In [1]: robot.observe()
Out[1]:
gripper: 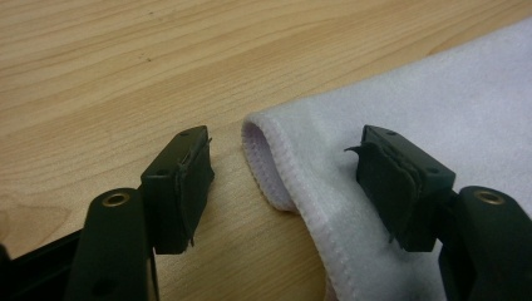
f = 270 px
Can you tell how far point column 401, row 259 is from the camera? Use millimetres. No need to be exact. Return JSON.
{"estimate_mm": 78}
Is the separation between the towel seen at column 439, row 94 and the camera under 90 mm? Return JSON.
{"estimate": false}
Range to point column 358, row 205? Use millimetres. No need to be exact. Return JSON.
{"estimate_mm": 84}
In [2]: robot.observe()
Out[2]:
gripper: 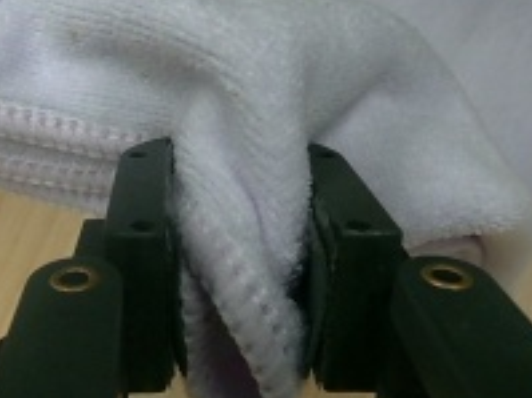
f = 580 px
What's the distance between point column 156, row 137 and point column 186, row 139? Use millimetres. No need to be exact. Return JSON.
{"estimate_mm": 8}
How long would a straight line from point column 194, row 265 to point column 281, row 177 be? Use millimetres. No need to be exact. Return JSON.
{"estimate_mm": 19}
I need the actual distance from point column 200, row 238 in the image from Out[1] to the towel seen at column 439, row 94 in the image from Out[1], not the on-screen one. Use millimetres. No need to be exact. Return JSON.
{"estimate_mm": 112}
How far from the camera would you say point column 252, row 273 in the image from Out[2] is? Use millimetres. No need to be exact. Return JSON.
{"estimate_mm": 82}
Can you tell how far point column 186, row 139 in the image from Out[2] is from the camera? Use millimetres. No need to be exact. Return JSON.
{"estimate_mm": 96}
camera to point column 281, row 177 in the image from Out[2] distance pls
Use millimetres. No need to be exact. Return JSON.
{"estimate_mm": 90}
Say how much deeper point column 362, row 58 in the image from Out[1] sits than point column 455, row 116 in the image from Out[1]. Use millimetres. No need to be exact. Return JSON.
{"estimate_mm": 27}
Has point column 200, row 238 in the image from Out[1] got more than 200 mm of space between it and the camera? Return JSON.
{"estimate": false}
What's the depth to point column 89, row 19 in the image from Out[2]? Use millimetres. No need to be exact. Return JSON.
{"estimate_mm": 99}
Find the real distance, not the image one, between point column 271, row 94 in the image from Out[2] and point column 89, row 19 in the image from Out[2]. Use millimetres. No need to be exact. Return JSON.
{"estimate_mm": 36}
